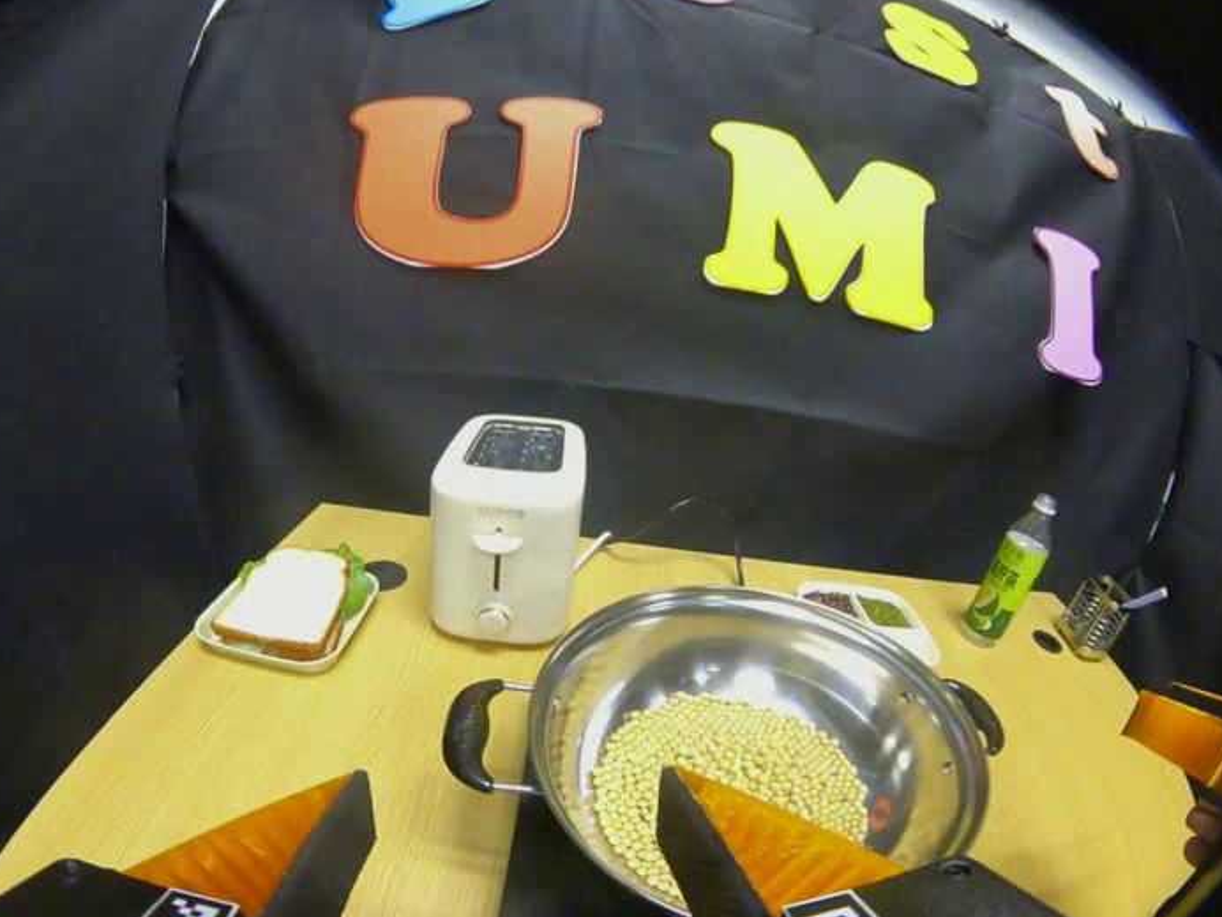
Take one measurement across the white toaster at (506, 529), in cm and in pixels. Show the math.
Actual size ≈ 12.0 cm
Edges: (430, 523), (582, 536)
Apparent size = sqrt((582 - 430)^2 + (536 - 523)^2) = 153 px
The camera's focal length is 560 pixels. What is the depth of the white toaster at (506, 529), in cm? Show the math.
Depth = focal length * actual size / apparent size = 560 * 12.0 / 153 = 43.9 cm
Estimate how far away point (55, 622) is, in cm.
53.7
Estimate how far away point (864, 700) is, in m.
0.345
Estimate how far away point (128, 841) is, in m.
0.255
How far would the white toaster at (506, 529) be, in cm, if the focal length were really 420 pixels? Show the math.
Depth = focal length * actual size / apparent size = 420 * 12.0 / 153 = 32.9 cm
